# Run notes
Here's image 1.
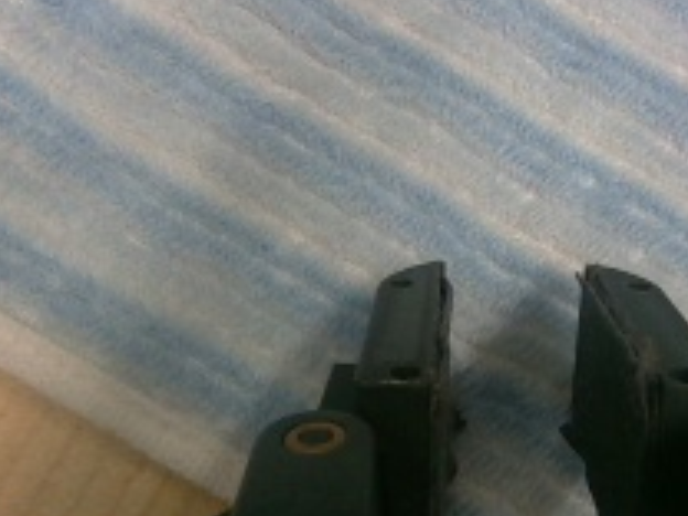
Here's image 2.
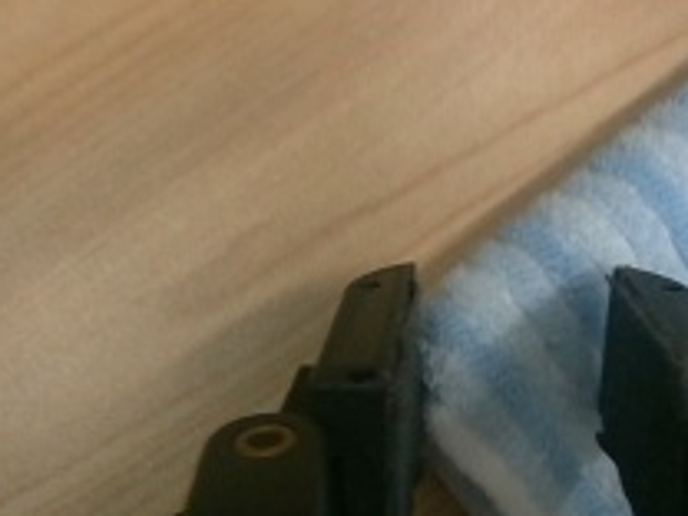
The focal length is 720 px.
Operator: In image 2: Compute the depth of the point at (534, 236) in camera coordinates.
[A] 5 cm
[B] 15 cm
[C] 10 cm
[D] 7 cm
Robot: C
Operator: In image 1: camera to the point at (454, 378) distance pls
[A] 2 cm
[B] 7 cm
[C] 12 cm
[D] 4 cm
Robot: C
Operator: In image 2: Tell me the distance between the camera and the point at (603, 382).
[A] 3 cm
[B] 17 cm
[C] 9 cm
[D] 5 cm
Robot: C
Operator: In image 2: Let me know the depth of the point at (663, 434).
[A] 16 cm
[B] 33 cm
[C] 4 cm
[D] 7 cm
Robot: D
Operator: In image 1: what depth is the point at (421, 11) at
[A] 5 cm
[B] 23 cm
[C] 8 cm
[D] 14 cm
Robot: D
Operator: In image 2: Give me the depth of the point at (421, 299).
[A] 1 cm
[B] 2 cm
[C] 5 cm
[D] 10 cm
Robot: D
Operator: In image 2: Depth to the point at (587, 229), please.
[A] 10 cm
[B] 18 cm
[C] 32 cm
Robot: A
